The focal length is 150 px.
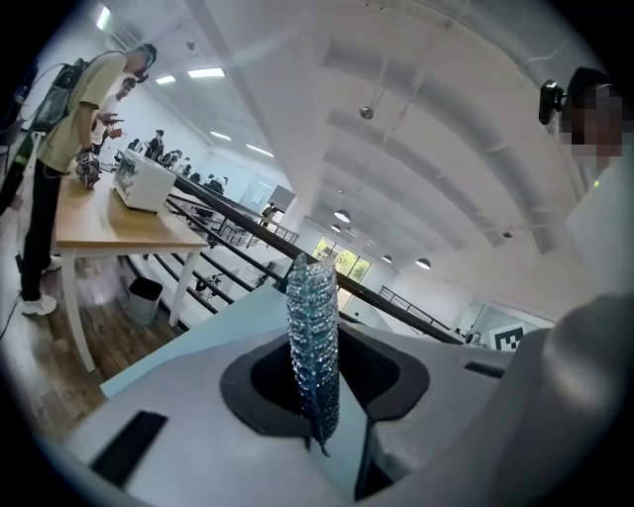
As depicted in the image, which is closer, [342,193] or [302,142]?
[302,142]

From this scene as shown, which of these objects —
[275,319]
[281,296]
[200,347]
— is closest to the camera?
[200,347]

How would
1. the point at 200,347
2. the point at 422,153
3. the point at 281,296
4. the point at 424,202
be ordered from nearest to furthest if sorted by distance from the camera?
the point at 200,347 < the point at 281,296 < the point at 422,153 < the point at 424,202

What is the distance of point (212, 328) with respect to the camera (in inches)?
13.55

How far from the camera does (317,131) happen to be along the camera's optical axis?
300.9cm

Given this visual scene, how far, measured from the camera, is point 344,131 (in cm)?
306.0

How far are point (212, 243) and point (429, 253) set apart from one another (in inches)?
303.22

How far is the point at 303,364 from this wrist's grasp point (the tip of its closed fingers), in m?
0.05

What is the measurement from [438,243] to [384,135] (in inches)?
178.38

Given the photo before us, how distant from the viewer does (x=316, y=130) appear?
9.643 feet

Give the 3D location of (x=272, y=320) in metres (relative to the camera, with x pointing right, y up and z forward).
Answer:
(-0.182, -0.270, 0.557)

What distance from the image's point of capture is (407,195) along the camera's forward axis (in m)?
3.94

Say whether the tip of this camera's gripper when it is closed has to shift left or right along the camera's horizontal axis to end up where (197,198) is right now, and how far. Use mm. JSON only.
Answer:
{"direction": "left", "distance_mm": 955}

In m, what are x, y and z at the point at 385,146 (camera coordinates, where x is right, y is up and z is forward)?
(1.586, 2.529, 2.916)

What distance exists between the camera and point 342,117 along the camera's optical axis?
8.925 ft

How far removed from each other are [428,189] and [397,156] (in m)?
1.20

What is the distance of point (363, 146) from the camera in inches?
127.26

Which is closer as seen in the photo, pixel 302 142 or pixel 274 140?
pixel 274 140

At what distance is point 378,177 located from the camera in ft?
13.09

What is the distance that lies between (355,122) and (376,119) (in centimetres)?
56.1

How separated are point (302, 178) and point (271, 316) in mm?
4655

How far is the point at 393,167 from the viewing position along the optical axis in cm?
333.5

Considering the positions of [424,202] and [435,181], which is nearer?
[435,181]

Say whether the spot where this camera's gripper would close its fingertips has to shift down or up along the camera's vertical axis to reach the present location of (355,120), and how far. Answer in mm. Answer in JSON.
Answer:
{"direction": "up", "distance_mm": 3023}

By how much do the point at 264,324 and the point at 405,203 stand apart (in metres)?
5.16

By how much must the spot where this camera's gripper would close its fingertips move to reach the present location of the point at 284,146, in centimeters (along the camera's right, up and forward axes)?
(-67.9, 219.7, 247.5)

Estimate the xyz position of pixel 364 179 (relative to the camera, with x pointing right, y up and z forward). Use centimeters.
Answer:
(147.1, 237.6, 444.8)
